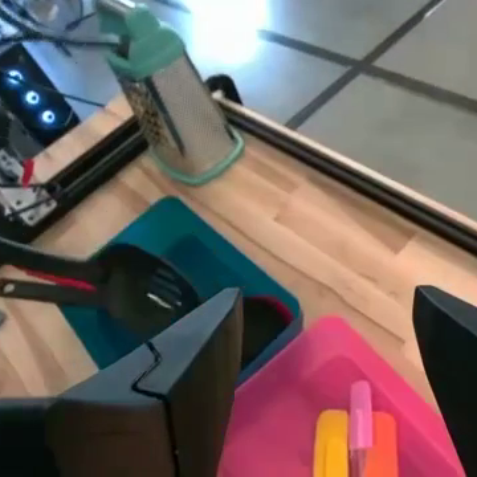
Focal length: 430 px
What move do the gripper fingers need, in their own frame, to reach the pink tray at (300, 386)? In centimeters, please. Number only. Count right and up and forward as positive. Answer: [-0.7, -24.3, 26.1]
